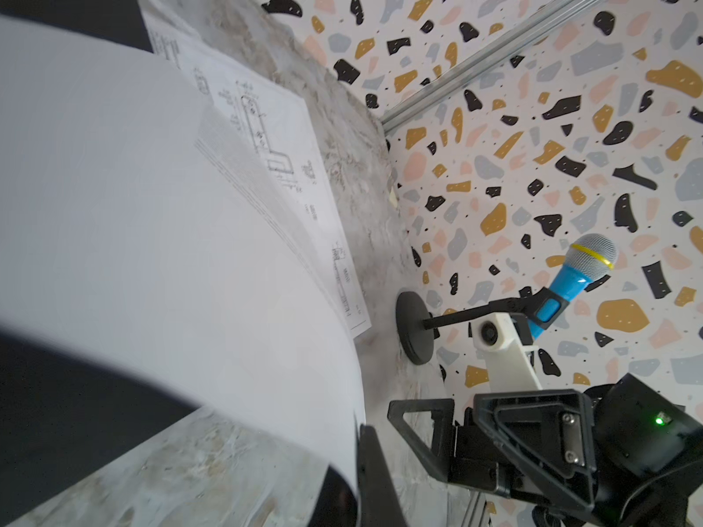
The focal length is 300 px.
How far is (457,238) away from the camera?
0.603m

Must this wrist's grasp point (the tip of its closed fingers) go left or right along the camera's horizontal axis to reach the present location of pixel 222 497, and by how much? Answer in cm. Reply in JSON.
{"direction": "left", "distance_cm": 8.4}

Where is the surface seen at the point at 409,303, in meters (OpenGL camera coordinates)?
(0.094, -0.062, -0.467)

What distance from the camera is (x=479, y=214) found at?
1.919 feet

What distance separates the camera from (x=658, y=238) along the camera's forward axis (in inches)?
17.90

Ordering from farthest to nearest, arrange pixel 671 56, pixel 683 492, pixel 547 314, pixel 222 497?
pixel 671 56
pixel 547 314
pixel 683 492
pixel 222 497

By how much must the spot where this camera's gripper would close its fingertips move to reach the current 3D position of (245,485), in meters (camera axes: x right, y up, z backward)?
(-0.074, -0.087, -0.106)

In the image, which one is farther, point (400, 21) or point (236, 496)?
point (400, 21)

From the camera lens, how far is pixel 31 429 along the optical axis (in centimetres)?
13.1

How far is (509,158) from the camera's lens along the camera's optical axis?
0.561 meters

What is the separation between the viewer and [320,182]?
0.378 meters

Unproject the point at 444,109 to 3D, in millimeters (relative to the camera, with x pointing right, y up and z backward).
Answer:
(195, 297, -621)

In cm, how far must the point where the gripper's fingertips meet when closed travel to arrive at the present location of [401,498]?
32.1

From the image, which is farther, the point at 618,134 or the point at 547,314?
the point at 618,134

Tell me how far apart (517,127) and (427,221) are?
229mm

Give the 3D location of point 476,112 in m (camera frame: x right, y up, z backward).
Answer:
(0.248, 0.279, -0.591)

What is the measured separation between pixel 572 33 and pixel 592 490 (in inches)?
25.48

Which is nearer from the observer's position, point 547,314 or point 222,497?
point 222,497

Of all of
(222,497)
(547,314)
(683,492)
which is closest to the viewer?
(222,497)

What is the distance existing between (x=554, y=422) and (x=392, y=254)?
0.336m

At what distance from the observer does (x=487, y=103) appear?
1.908 ft

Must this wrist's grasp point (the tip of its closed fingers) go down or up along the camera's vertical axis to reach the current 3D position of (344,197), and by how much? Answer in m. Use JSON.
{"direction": "up", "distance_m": 0.139}

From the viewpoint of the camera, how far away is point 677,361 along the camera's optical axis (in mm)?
437

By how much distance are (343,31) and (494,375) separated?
19.44 inches

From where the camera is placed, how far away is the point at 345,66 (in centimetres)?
52.7

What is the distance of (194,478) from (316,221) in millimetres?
244

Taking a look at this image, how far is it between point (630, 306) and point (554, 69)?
1.321ft
